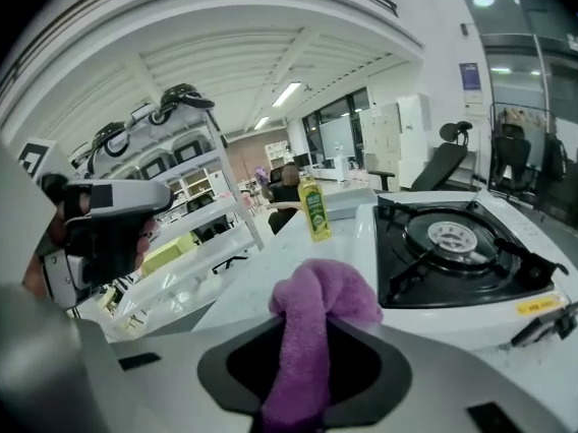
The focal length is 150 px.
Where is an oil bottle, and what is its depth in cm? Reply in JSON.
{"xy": [314, 210], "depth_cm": 34.3}
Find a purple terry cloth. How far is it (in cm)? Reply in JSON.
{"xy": [319, 298], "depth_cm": 9.4}
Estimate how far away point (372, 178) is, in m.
3.168
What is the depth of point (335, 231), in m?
0.406
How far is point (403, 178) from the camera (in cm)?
251.0
